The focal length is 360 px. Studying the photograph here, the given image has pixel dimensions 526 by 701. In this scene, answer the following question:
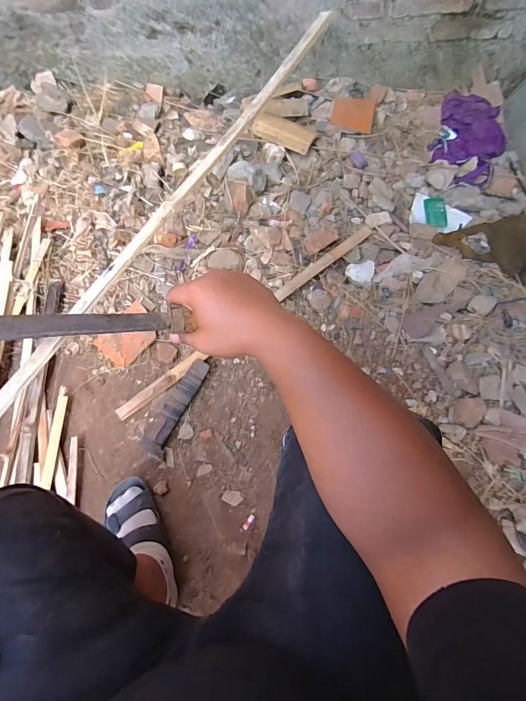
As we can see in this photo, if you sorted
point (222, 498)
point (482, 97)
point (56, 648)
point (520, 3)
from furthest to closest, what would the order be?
1. point (482, 97)
2. point (520, 3)
3. point (222, 498)
4. point (56, 648)

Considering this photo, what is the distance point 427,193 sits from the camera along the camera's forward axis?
1062 millimetres

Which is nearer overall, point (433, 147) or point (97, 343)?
point (97, 343)

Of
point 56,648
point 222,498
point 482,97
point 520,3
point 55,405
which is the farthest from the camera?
point 482,97

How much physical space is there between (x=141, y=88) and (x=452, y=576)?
1.528 m

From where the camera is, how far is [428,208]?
3.357 feet

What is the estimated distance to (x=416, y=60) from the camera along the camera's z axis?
112.4 centimetres

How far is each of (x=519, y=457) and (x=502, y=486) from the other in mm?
71

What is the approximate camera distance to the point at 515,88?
114.5 cm

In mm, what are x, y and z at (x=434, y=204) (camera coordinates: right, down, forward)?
(486, -412, 1022)

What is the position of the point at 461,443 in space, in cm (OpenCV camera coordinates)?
(43.0, 20.1, 78.1)

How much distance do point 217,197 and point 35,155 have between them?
589 millimetres

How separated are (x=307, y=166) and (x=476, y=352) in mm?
718

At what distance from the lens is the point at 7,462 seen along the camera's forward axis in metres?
0.803

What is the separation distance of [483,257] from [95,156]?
1158mm

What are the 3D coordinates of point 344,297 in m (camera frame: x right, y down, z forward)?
(0.212, -0.138, 0.941)

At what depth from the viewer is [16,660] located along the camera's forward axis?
331 millimetres

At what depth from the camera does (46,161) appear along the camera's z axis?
3.533 feet

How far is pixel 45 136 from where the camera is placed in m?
1.085

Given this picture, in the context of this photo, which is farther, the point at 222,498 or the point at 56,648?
the point at 222,498

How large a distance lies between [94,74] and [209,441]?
4.193ft

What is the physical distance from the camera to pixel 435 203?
102.2 cm

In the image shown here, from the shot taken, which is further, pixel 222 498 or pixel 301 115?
pixel 301 115
